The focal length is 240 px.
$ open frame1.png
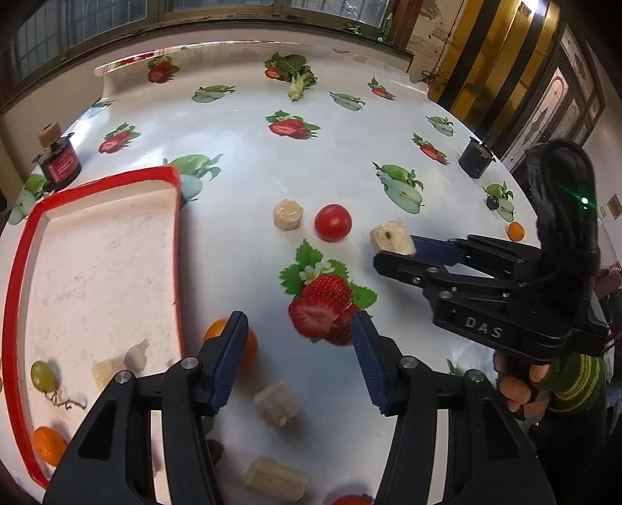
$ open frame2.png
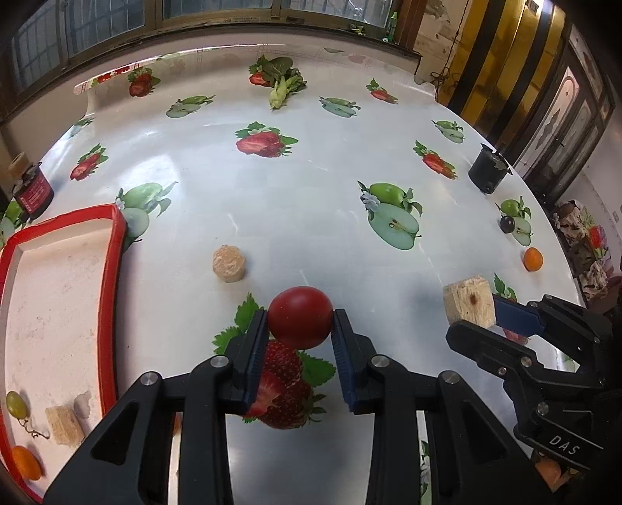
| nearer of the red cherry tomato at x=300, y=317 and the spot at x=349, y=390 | the spot at x=349, y=390 |
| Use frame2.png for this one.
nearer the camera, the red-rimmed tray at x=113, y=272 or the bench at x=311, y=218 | the red-rimmed tray |
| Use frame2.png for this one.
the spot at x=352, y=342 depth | 3.6 inches |
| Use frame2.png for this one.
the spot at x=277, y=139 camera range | 11.0 inches |
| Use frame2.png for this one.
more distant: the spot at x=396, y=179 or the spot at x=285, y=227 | the spot at x=396, y=179 |
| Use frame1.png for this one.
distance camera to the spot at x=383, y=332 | 7.1 inches |
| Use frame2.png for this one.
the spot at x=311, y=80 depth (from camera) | 16.1 inches |
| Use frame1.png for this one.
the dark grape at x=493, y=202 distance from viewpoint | 12.2 inches |
